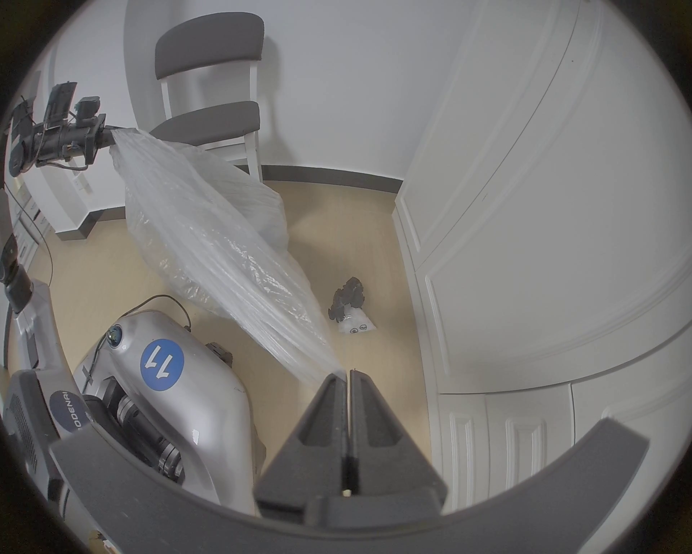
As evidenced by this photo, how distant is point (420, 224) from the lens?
61.2 centimetres

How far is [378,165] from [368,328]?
2.648 feet

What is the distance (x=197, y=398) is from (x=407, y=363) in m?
0.566

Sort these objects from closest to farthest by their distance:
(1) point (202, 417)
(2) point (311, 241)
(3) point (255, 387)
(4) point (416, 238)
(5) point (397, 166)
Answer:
(1) point (202, 417)
(3) point (255, 387)
(4) point (416, 238)
(2) point (311, 241)
(5) point (397, 166)

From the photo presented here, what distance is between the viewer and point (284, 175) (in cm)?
88.3

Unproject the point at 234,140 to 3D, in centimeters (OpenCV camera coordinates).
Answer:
(-27.5, -33.6, 35.0)

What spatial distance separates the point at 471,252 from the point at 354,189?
77.2 centimetres

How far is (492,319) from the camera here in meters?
0.310

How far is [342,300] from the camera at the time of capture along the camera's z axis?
0.519m

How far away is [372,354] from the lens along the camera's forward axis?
560mm

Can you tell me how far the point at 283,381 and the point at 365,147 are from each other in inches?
39.86

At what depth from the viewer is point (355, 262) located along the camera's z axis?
72.3cm

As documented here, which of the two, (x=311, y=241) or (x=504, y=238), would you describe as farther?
(x=311, y=241)

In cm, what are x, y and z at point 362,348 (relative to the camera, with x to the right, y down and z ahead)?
(4.9, 22.2, 56.3)

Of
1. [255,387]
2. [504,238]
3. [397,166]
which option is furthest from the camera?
[397,166]

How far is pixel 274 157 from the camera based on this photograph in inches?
31.23

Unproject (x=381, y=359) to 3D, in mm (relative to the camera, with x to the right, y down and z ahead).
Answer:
(110, 258, 556)

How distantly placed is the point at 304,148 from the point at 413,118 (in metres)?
0.529

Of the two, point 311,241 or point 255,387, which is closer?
point 255,387

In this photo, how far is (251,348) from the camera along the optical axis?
0.498m

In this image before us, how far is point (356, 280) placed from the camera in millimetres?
509

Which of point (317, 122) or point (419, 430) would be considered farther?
point (317, 122)

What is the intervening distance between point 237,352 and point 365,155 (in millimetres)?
989
